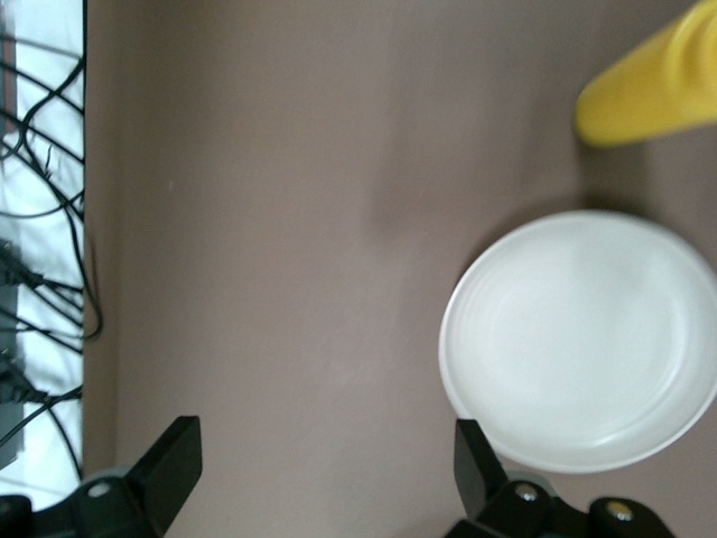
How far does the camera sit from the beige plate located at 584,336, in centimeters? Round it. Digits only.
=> 33
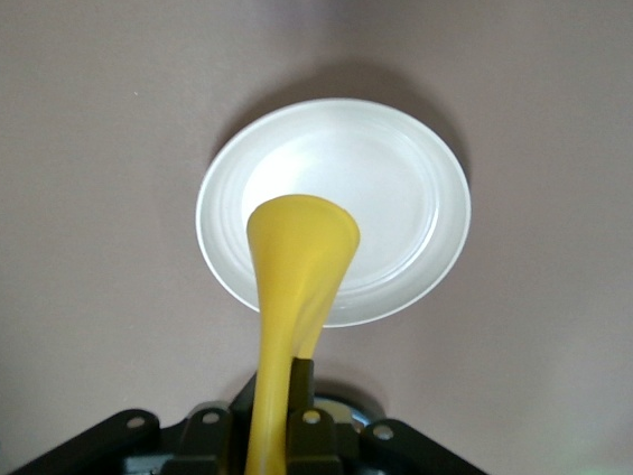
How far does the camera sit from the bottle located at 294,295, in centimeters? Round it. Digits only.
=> 14
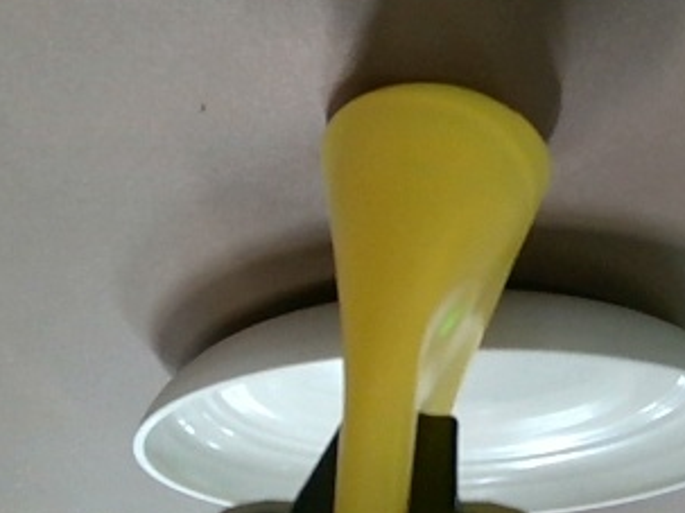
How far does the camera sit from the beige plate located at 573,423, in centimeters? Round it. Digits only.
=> 33
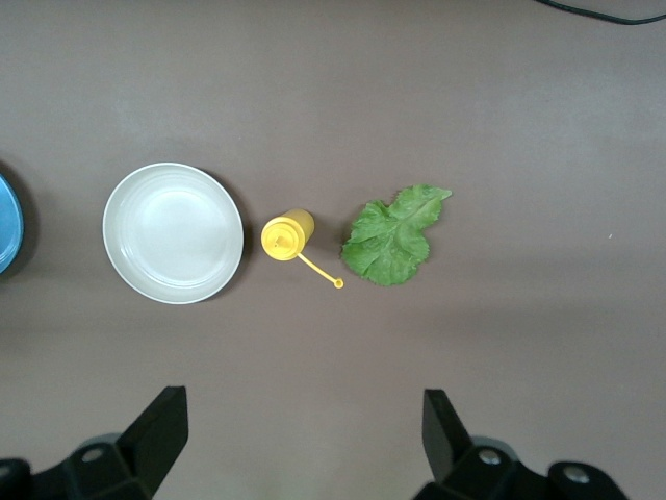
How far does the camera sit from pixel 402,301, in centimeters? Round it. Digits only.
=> 59
